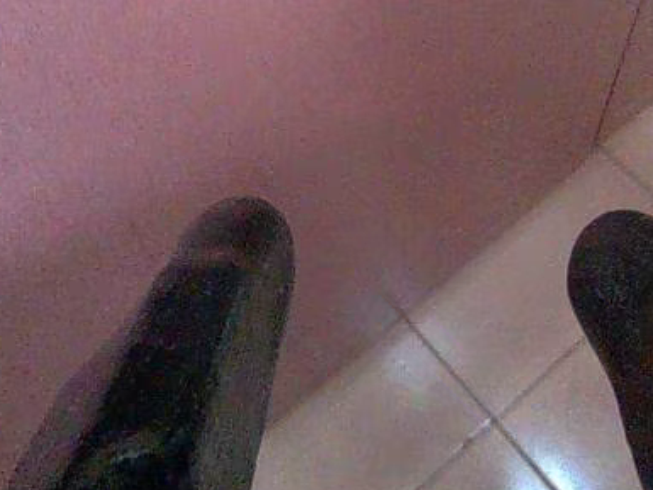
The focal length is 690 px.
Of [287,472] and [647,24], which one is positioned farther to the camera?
[287,472]

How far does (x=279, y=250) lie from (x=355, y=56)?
22.9cm

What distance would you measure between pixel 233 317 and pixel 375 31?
255 mm

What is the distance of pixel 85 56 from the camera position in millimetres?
221

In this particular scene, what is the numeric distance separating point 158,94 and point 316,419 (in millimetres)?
528

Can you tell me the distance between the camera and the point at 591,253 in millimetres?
97

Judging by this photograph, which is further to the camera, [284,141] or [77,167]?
[284,141]

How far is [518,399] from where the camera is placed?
0.686 meters

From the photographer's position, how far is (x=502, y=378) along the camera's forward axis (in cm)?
69.3

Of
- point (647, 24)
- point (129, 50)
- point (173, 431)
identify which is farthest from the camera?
point (647, 24)

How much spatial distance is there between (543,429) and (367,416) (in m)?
0.176

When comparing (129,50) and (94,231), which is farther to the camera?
(94,231)

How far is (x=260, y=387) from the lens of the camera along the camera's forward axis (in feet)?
0.290

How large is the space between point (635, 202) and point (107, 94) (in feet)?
2.107

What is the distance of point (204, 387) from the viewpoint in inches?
2.59

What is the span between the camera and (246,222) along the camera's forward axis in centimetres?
9.5

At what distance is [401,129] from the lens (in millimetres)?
387

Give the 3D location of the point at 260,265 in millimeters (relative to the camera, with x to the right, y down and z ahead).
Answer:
(-8, 2, 85)

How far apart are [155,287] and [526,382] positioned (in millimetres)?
660

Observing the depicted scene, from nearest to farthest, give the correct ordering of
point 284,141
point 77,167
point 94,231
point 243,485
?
1. point 243,485
2. point 77,167
3. point 94,231
4. point 284,141

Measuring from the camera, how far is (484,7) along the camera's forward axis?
346mm

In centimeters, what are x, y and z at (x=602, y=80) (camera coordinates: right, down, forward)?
(24.7, -14.7, 58.4)

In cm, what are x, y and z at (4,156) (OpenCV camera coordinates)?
(-10.5, -2.9, 23.2)
